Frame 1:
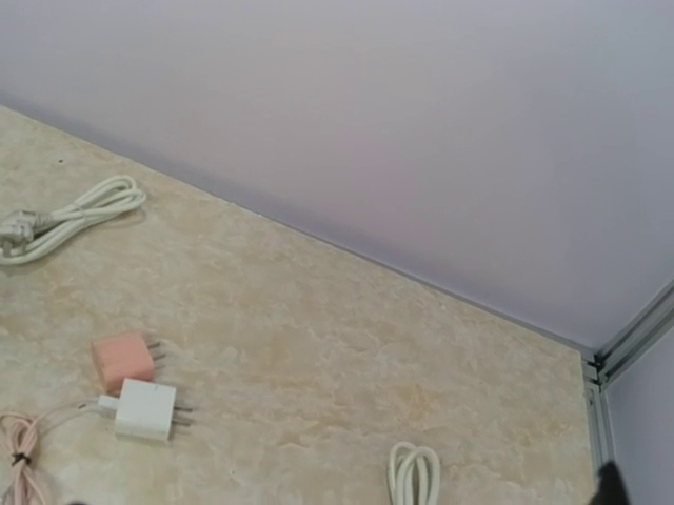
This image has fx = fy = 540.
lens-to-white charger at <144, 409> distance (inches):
15.3
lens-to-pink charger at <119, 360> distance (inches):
16.1
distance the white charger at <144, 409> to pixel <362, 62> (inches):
15.0
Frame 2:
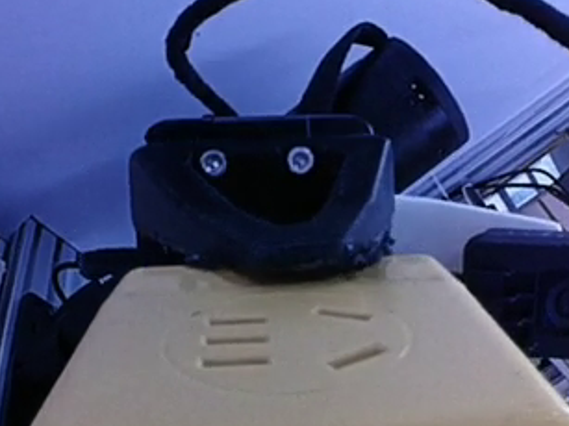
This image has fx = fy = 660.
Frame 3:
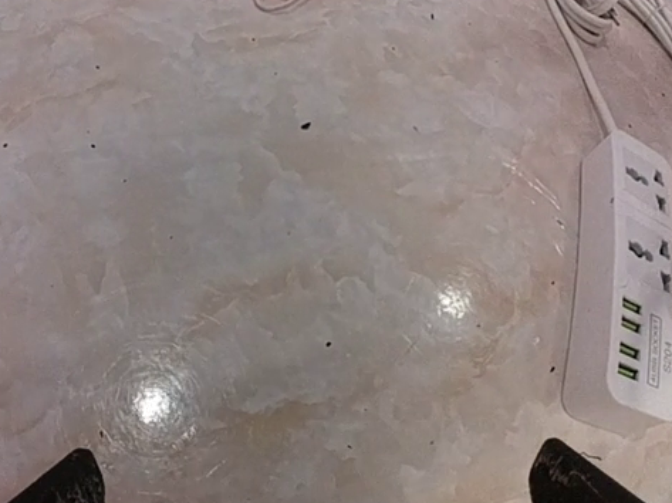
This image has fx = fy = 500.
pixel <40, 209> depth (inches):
7.3
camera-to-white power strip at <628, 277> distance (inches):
8.0
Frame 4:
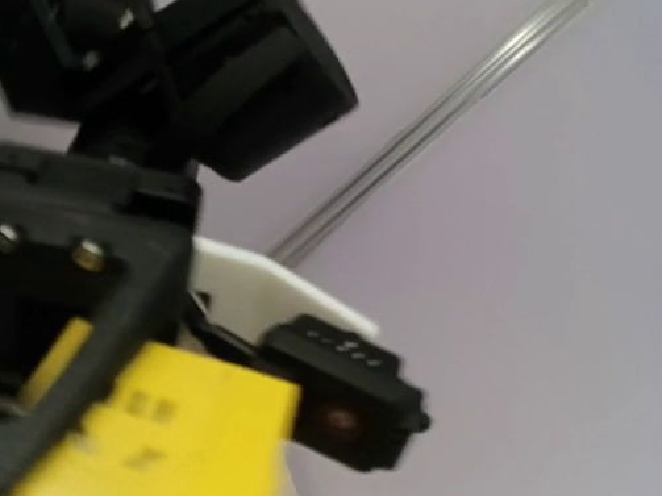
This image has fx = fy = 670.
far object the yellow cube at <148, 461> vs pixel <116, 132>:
pixel <116, 132>
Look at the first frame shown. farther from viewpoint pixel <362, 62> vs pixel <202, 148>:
pixel <202, 148>
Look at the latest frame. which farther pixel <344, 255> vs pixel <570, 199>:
pixel <344, 255>
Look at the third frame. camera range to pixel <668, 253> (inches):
8.6
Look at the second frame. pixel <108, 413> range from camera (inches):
2.5
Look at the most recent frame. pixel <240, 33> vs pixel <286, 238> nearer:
pixel <240, 33>
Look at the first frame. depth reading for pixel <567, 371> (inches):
24.1
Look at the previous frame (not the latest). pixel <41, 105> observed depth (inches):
8.2
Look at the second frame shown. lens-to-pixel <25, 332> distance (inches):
22.1
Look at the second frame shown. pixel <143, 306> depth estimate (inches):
3.8
